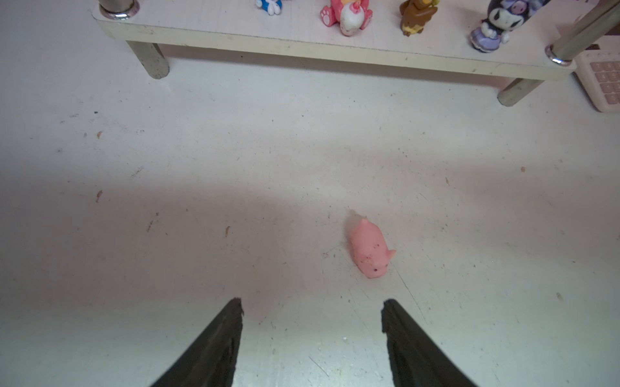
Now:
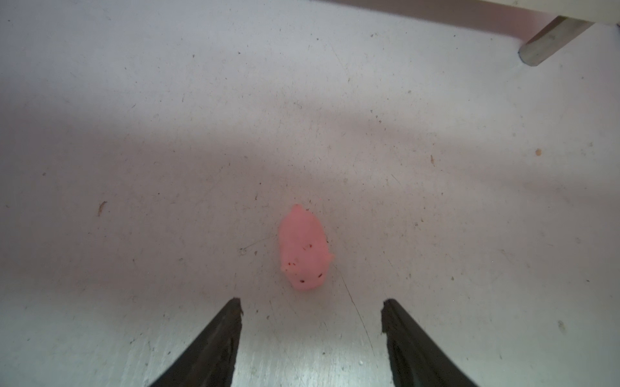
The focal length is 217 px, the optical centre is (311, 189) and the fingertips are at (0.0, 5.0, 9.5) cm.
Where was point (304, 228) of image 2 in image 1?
[372, 233]
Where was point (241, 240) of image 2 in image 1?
[323, 247]
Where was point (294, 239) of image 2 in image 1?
[367, 240]
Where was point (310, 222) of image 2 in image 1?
[374, 228]
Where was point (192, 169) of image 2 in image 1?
[283, 199]
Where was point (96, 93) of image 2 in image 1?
[212, 152]
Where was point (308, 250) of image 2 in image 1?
[377, 248]
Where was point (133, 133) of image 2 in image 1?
[240, 178]
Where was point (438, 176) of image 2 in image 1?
[452, 192]
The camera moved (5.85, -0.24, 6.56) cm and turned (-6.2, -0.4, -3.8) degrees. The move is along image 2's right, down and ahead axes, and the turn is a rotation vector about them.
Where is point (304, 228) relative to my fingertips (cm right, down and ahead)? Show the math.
Match in image 1: (372, 233)
Lens distortion: small
With the camera's turn undone = (372, 233) rotated by (6.2, 0.4, 3.8) degrees = (370, 213)
Parallax in x = 370 - 304 = 66 px
Pixels from centre = 370 - 311 = 59 px
Depth = (focal length * move right - pixels from centre * move ahead) / parallax = (217 * 5.85 - 59 * 6.56) / 66 = (1269.45 - 387.04) / 66 = 882.41 / 66 = 13.4 cm
Right of the camera = (x - centre x) * depth / focal length = (304 - 311) * 13.4 / 217 = -0.4 cm
Down from the camera = (y - centre y) * depth / focal length = (228 - 189) * 13.4 / 217 = 2.4 cm
From the fingertips = (right, down, depth) - fingertips = (-0.4, 2.4, 13.4) - (0.0, 5.0, 9.5) = (-0.4, -2.6, 3.9) cm
Between the fingers? no
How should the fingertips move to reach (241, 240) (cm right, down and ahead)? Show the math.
Match in image 1: (323, 247)
Lens distortion: small
With the camera's turn undone = (323, 247) rotated by (6.2, 0.4, 3.8) degrees = (321, 223)
Parallax in x = 321 - 241 = 80 px
Pixels from centre = 321 - 311 = 10 px
Depth = (focal length * move right - pixels from centre * move ahead) / parallax = (217 * 5.85 - 10 * 6.56) / 80 = (1269.45 - 65.6) / 80 = 1203.85 / 80 = 15.0 cm
Right of the camera ≈ -4.8 cm
Down from the camera ≈ 3.3 cm
From the fingertips = (right, down, depth) - fingertips = (-4.8, 3.3, 15.0) - (0.0, 5.0, 9.5) = (-4.8, -1.7, 5.5) cm
Between the fingers? no
